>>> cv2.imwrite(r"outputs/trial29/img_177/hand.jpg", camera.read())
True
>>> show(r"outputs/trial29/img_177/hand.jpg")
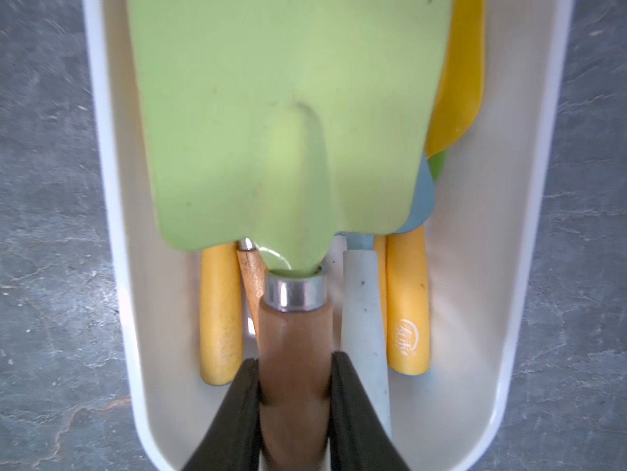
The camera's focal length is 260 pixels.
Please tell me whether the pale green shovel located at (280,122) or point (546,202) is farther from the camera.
point (546,202)
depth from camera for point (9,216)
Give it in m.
0.145
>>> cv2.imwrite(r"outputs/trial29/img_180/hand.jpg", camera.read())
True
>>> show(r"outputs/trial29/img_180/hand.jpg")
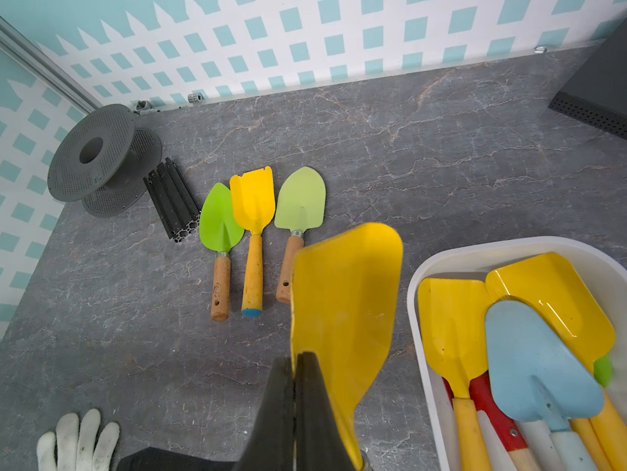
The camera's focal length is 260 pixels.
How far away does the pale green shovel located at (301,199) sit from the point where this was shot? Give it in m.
0.385
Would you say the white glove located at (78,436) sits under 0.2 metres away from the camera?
no
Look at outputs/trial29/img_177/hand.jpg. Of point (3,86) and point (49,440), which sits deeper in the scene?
point (49,440)
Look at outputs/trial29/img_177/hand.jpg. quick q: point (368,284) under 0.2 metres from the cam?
yes
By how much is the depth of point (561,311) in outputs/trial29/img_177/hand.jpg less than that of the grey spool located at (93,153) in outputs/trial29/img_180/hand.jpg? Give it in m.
0.263
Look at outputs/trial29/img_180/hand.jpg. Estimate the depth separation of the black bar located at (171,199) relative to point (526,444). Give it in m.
0.191
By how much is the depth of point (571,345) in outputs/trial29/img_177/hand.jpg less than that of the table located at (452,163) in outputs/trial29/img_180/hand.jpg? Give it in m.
0.144
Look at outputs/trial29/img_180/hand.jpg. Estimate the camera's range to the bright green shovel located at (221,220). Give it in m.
0.403
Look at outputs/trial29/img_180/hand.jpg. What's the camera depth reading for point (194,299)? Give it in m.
0.372
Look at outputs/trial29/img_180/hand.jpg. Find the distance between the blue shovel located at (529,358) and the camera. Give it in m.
0.254
